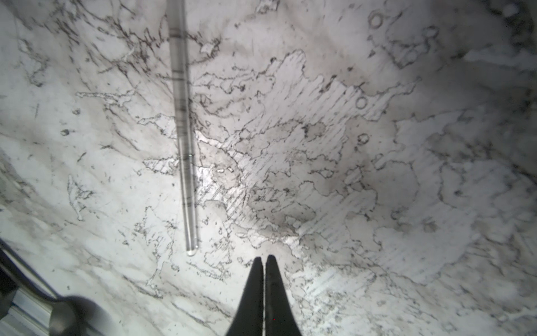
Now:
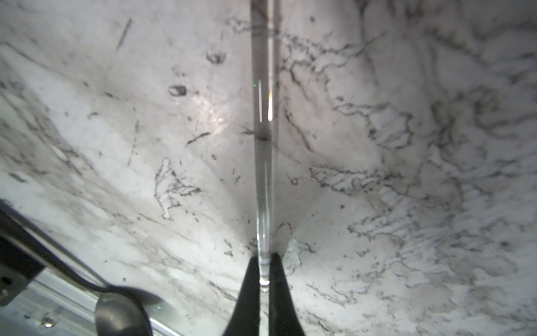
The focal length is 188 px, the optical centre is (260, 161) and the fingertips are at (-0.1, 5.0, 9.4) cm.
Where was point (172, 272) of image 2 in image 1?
[96, 271]
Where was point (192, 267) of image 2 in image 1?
[107, 262]
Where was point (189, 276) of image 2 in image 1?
[108, 272]
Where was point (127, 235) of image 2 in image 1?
[61, 241]
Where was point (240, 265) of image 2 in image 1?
[136, 253]
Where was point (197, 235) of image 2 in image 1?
[101, 230]
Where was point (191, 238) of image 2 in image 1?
[99, 234]
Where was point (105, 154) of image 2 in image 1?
[39, 180]
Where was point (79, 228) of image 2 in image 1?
[33, 242]
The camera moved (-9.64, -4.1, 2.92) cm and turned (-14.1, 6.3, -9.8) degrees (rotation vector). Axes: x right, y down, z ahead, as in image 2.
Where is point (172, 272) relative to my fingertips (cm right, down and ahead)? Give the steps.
Match in image 1: (96, 271)
Lens distortion: small
Without the rotation = (96, 271) rotated by (14.1, -6.3, 9.8) degrees = (61, 194)
Parallax in x = 61 - 172 = -111 px
Pixels from centre = 61 - 260 = -199 px
Depth = (focal length * move right - pixels from centre * move ahead) / parallax = (188 * (-9.64) - (-199) * 2.92) / (-111) = (-1812.32 - (-581.08)) / (-111) = -1231.24 / (-111) = 11.1 cm
Right of the camera ≈ -5.2 cm
Down from the camera ≈ 6.1 cm
From the fingertips = (right, down, depth) - fingertips = (-5.2, 6.1, 11.1) - (-0.1, 5.0, 9.4) = (-5.1, 1.1, 1.7) cm
Between the fingers? no
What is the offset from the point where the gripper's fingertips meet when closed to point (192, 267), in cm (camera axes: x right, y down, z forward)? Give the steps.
Match in image 1: (107, 262)
Lens distortion: small
Without the rotation = (107, 262) rotated by (14.1, -6.3, 9.8) degrees = (72, 187)
Parallax in x = 72 - 192 = -120 px
Pixels from centre = 72 - 260 = -188 px
Depth = (focal length * move right - pixels from centre * move ahead) / parallax = (188 * (-9.64) - (-188) * 2.92) / (-120) = (-1812.32 - (-548.96)) / (-120) = -1263.36 / (-120) = 10.5 cm
Right of the camera ≈ -3.8 cm
Down from the camera ≈ 5.5 cm
From the fingertips = (right, down, depth) - fingertips = (-3.8, 5.5, 10.5) - (-0.1, 5.0, 9.4) = (-3.7, 0.5, 1.1) cm
Between the fingers? maybe
